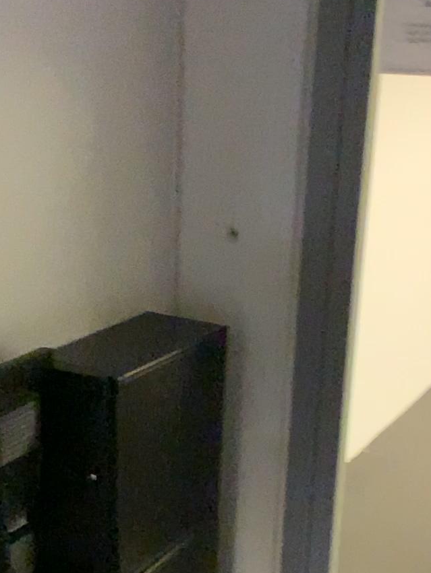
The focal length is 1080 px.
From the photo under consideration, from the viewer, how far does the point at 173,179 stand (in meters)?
2.52

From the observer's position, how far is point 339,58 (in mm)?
2313

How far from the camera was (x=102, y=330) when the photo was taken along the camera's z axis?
234 cm

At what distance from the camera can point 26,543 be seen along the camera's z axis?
1915mm

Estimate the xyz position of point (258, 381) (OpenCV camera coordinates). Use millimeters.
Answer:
(103, 223, 2529)

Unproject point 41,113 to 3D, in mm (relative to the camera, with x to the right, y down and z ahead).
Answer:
(-322, -317, 2035)

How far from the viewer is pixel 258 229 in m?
2.45

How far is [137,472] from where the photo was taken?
2251 mm

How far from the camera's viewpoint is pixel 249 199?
2.44m

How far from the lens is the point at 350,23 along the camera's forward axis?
2302mm

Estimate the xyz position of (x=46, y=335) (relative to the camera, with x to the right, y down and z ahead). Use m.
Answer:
(-0.34, 0.10, 2.15)

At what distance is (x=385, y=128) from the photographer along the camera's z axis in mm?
3772
